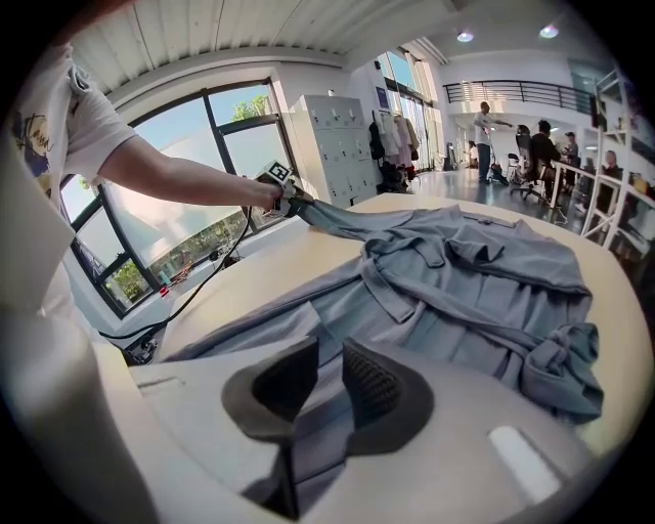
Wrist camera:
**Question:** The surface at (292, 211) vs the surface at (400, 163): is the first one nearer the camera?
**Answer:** Yes

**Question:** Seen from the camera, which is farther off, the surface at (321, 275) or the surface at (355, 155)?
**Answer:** surface at (355, 155)

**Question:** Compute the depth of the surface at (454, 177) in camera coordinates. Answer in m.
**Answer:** 3.058

